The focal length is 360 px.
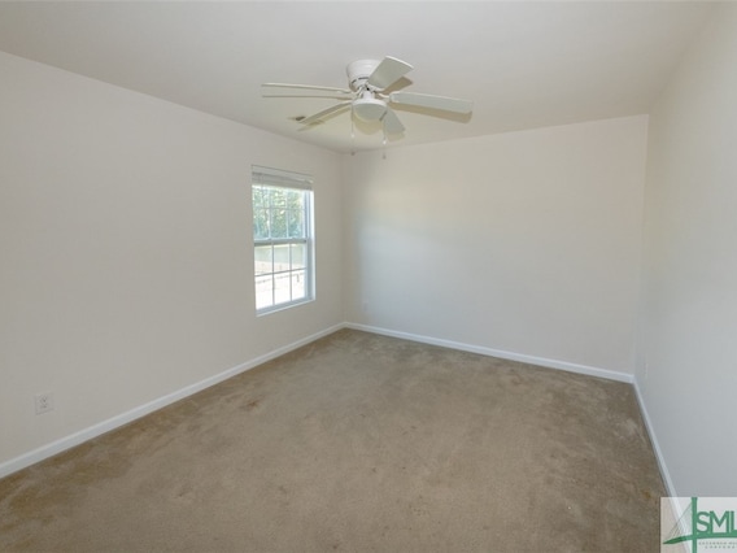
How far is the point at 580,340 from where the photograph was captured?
11.2ft

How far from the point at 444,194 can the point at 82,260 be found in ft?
10.5

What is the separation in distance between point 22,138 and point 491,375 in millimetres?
3779

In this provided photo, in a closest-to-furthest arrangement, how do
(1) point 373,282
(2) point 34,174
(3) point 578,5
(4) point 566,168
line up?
1. (3) point 578,5
2. (2) point 34,174
3. (4) point 566,168
4. (1) point 373,282

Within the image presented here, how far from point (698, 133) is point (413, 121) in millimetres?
2029

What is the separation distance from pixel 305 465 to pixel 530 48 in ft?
8.66

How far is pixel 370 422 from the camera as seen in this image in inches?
104

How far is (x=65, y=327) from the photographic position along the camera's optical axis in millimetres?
2323

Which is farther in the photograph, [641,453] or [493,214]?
[493,214]

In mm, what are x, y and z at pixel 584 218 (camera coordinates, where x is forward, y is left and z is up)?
(3265, -1983, 530)

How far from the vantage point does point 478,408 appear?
9.26ft

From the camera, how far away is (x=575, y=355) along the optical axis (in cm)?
345

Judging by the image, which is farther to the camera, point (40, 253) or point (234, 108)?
point (234, 108)

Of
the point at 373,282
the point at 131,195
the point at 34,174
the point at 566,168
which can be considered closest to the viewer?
the point at 34,174

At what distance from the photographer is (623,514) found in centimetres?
175

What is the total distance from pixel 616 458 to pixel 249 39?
314cm

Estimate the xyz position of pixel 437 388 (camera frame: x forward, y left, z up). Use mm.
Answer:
(3167, -613, -985)

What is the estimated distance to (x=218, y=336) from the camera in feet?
10.9

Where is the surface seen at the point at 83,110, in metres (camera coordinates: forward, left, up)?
(2.32, 1.77, 1.03)

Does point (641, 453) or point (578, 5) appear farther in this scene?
point (641, 453)

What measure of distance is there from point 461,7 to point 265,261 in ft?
9.54

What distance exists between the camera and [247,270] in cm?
354

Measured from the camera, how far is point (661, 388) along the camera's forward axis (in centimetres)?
219
